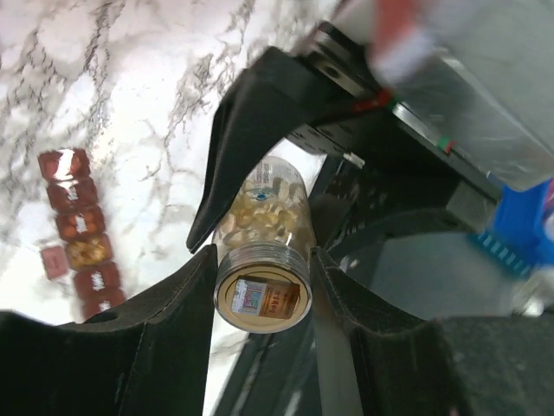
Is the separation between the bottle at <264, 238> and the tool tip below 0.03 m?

yes

